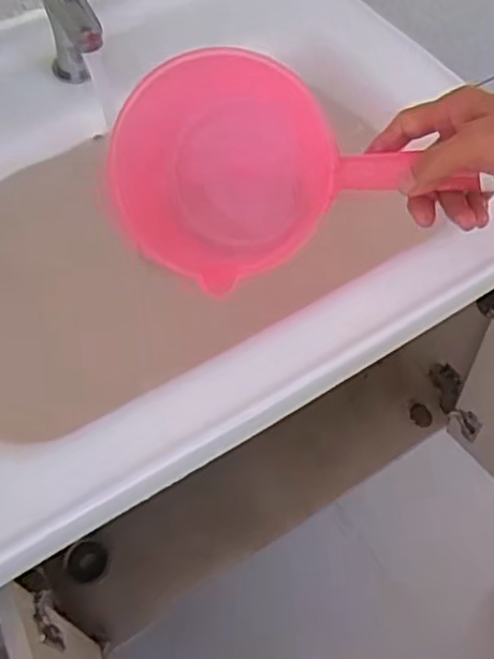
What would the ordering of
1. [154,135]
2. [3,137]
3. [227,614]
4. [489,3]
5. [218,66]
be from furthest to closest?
[227,614]
[489,3]
[3,137]
[154,135]
[218,66]

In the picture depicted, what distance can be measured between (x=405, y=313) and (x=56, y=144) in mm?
375

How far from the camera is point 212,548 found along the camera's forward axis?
0.877m

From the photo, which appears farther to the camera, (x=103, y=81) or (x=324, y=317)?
(x=103, y=81)

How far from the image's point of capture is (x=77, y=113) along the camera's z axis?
0.664 metres

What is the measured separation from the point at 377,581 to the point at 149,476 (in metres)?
0.821

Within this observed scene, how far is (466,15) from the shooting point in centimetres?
100.4

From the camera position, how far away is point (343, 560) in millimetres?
1160

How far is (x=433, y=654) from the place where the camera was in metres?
1.134

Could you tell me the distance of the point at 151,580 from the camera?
83.8 centimetres

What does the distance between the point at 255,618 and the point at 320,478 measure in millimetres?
344

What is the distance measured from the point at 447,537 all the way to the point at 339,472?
34.1 centimetres

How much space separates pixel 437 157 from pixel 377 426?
1.880ft

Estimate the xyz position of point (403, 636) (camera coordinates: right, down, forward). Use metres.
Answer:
(0.256, 0.500, 1.142)

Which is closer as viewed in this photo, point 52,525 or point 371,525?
point 52,525

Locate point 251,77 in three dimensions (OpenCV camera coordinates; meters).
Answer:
(0.004, -0.191, 0.513)

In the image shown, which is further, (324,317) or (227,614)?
(227,614)

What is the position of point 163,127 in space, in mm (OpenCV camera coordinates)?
(-66, -161, 545)

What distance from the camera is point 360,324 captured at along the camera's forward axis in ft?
1.645

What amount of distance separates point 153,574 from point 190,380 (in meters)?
0.438

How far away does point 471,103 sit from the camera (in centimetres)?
43.3

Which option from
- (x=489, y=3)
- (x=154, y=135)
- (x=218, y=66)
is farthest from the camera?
(x=489, y=3)

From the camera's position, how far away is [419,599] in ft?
3.773
